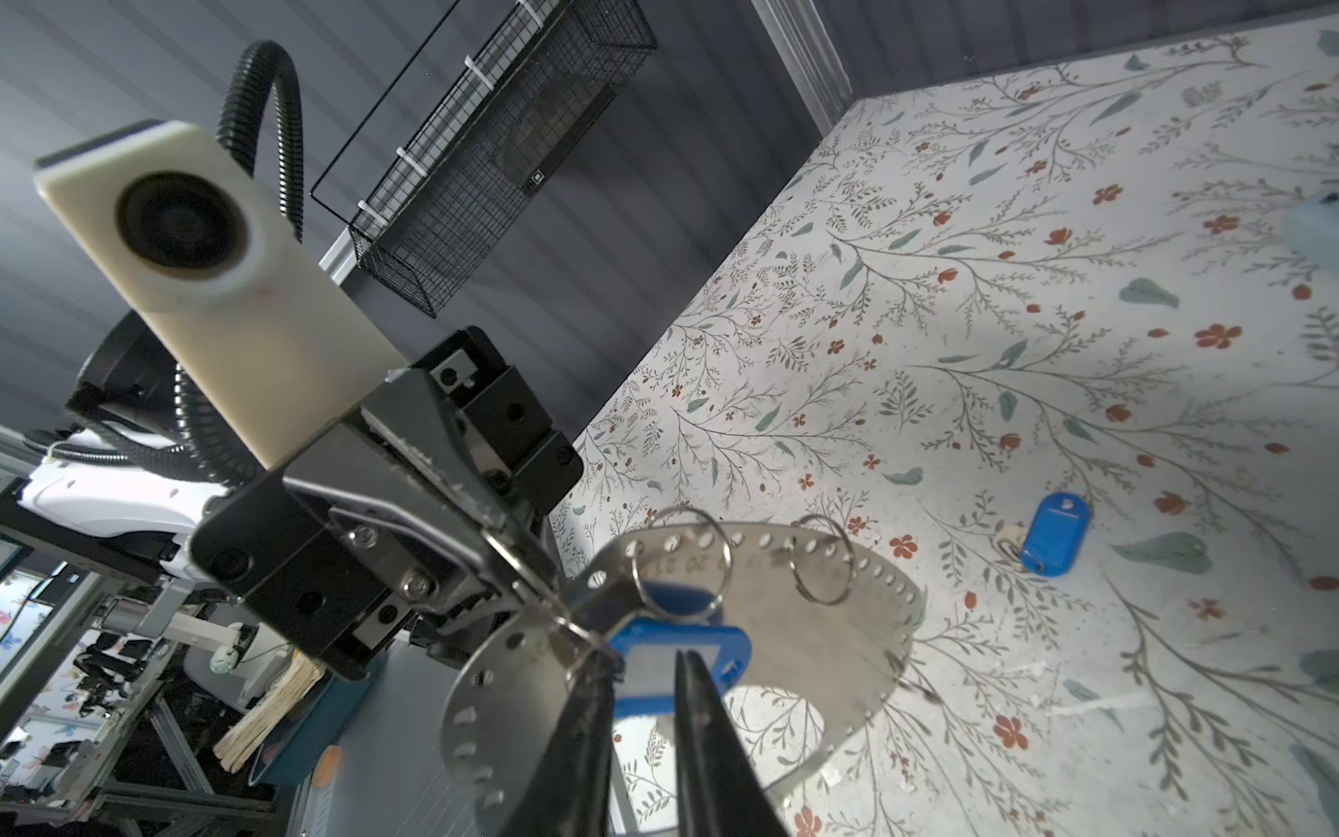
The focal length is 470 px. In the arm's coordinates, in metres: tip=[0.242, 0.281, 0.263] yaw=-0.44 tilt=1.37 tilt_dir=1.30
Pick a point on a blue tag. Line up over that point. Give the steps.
Blue tag: pixel (1062, 518)
Going straight down, the gripper lands: below the image
Offset right in the image ≈ 0.109 m
Offset up in the image ≈ 0.119 m
Image right, in the arm's axes = (cos(yaw), sin(yaw)) = (cos(-0.44), sin(-0.44)) = (0.905, -0.426)
Image up, in the arm's axes = (-sin(yaw), cos(yaw)) = (0.426, 0.905)
Move = offset right * image right + offset up * image up = 0.109 * (0.905, -0.426) + 0.119 * (0.426, 0.905) = (0.149, 0.061) m
Goal = tip + move = (0.242, 0.281) + (0.149, 0.061) = (0.391, 0.342) m
Length of the move = sqrt(0.149^2 + 0.061^2) = 0.161 m
Lined up already (within 0.02 m)? 0.161 >= 0.02, so no
